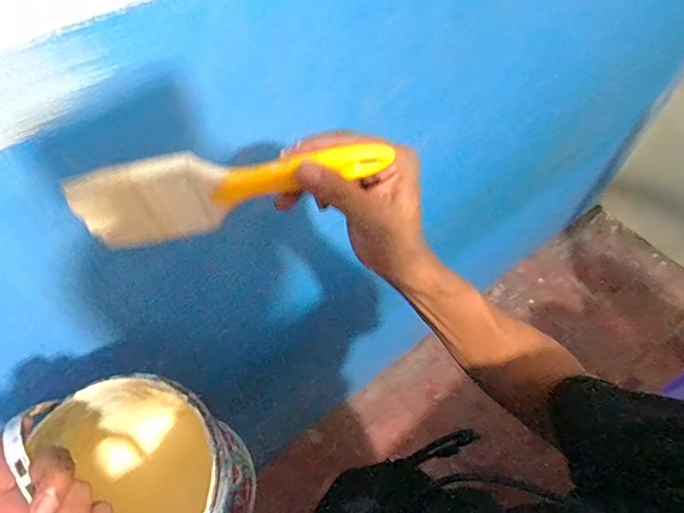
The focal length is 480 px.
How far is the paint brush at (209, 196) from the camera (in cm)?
31.9
